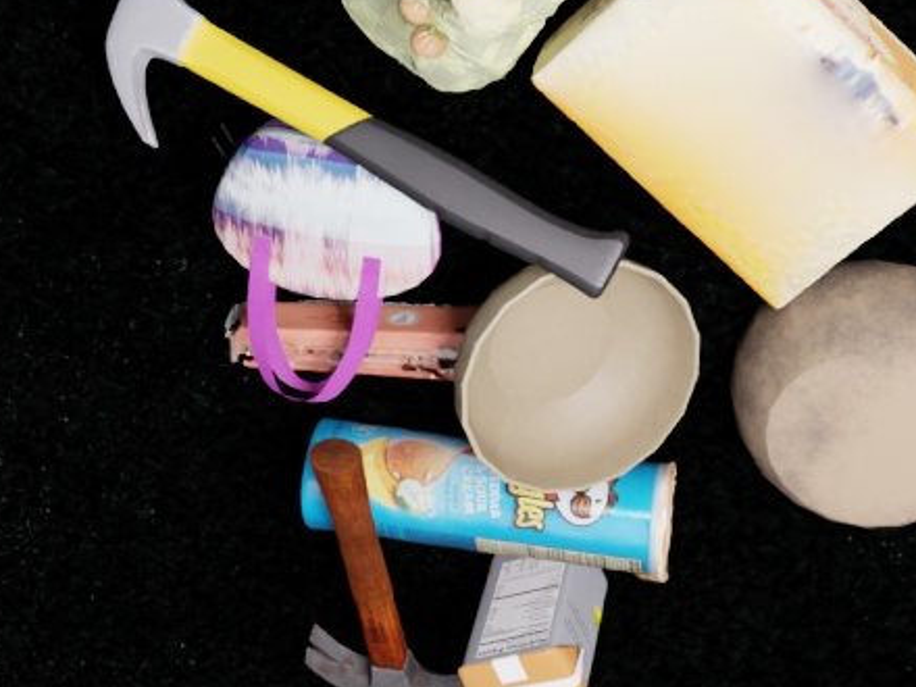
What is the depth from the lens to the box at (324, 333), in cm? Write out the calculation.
Opposite edges: (224, 330), (462, 341)
Actual size across the view: about 14.9 cm
Size in pixels = sqrt((462 - 224)^2 + (341 - 330)^2) = 238 px
Focal length: about 1910 px
Depth = focal length * actual size / size in pixels = 1910 * 14.9 / 238 = 119.6 cm
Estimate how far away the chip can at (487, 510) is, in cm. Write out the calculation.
Opposite edges: (301, 475), (671, 525)
Actual size across the view: about 23.4 cm
Size in pixels = sqrt((671 - 301)^2 + (525 - 475)^2) = 373 px
Depth = focal length * actual size / size in pixels = 1910 * 23.4 / 373 = 119.8 cm
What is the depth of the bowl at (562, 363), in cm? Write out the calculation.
Opposite edges: (455, 376), (698, 376)
Actual size across the view: about 14.5 cm
Size in pixels = 698 - 455 = 243 px
Depth = focal length * actual size / size in pixels = 1910 * 14.5 / 243 = 114.0 cm
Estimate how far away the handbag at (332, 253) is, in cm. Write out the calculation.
Opposite edges: (404, 194), (268, 386)
Actual size across the view: about 14.1 cm
Size in pixels = sqrt((404 - 268)^2 + (386 - 194)^2) = 235 px
Depth = focal length * actual size / size in pixels = 1910 * 14.1 / 235 = 114.6 cm
